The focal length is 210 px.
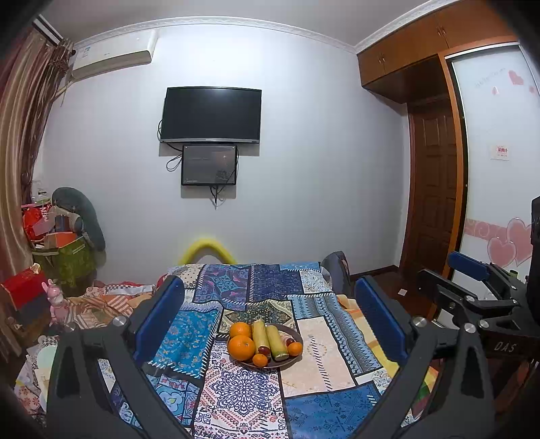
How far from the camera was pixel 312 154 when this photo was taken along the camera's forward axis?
5.374 ft

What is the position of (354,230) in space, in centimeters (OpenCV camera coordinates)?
(79.7, 12.0, 188.2)

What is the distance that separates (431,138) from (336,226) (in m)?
1.417

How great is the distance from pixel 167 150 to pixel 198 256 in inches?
32.44

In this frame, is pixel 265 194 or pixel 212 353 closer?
pixel 212 353

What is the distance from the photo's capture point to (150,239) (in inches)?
54.50

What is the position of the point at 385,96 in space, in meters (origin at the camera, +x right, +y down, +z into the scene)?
(1.281, -1.351, 1.767)

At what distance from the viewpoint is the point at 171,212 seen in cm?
140.7

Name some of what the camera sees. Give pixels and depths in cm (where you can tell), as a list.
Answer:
- patchwork cloth (324, 358): 42.1 cm
- TV (211, 115): 130.8 cm
- wooden door (435, 189): 158.9 cm
- pink toy (56, 301)
- brown plate (298, 338)

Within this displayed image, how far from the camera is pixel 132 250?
134.9 centimetres

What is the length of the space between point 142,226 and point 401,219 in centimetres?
258.0

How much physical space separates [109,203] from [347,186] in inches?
79.16

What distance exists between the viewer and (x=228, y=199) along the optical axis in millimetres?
1511

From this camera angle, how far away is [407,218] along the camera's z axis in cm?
198.3

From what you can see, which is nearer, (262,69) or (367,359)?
(367,359)

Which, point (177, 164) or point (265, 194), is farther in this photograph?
point (265, 194)

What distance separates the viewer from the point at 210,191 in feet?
4.815

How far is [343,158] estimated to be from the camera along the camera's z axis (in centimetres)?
172.5
